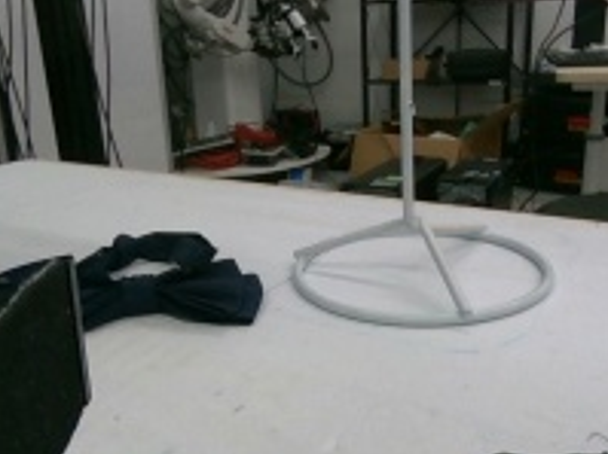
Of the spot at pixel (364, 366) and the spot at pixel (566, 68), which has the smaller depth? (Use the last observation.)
The spot at pixel (364, 366)

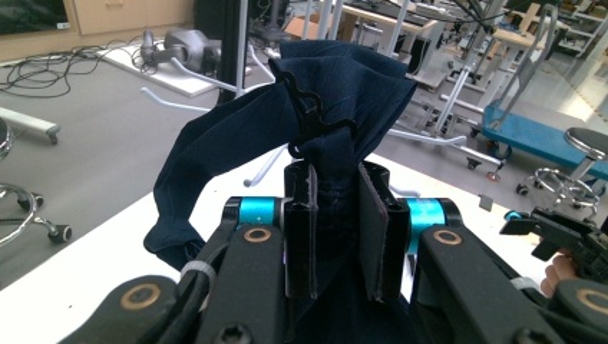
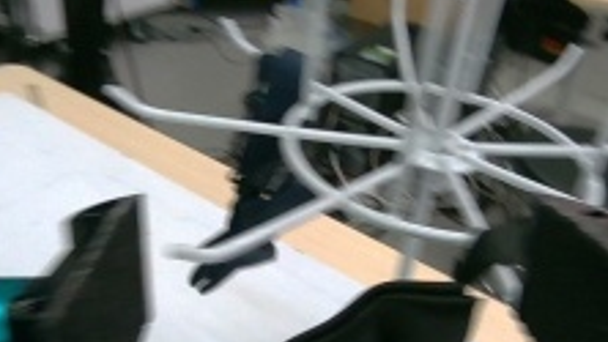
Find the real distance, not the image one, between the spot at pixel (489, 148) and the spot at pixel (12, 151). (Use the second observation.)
2.65 m

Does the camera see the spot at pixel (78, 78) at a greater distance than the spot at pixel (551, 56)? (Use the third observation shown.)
No

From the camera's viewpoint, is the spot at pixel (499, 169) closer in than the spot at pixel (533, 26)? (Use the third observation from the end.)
Yes

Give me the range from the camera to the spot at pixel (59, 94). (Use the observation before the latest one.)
1.73 m

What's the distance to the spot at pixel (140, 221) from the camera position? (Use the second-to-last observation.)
0.39 m

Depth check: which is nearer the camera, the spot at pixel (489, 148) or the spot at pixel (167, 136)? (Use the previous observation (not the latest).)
The spot at pixel (167, 136)

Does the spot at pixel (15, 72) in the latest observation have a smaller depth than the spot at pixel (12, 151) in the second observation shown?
Yes

